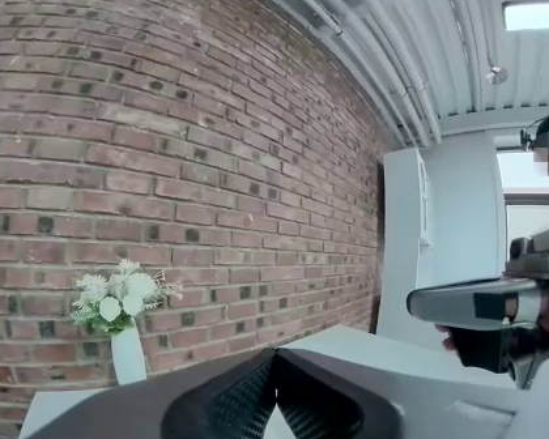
the vase at column 126, row 336 distance from the spot at pixel column 285, row 203	0.656 meters
the spot at pixel column 353, row 153 z distance from camera	1.212 meters
the spot at pixel column 149, row 371 distance from lens	0.377 meters
direct distance the spot at pixel column 158, row 124–the spot at pixel column 149, row 371	0.668 meters
the spot at pixel column 413, row 265 vs the vase at column 126, row 336 nearer	The vase at column 126, row 336
the spot at pixel column 230, row 140 depth value	0.632 meters
range the spot at pixel column 353, row 153 to the spot at pixel column 401, row 280	0.915 meters
the spot at pixel column 401, row 280 vs the spot at pixel column 158, row 124 closest	The spot at pixel column 158, row 124
